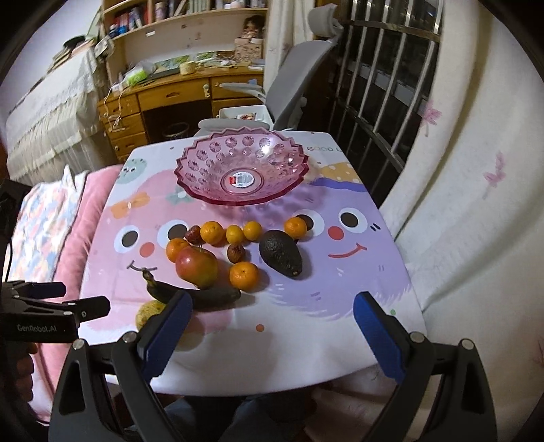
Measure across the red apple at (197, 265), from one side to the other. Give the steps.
Actual size ≈ 5.5 cm
Opposite edges: (188, 282), (206, 249)
Size in pixels = √((206 - 188)² + (282 - 249)²) = 38 px
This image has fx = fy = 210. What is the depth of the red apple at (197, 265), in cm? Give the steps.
Distance from the camera = focal length × actual size / size in pixels = 210 × 5.5 / 38 = 30.4 cm
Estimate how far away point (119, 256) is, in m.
0.334
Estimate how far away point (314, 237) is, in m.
0.388
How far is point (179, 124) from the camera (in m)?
1.440
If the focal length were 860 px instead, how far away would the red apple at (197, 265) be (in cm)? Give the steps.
Distance from the camera = focal length × actual size / size in pixels = 860 × 5.5 / 38 = 124.5 cm
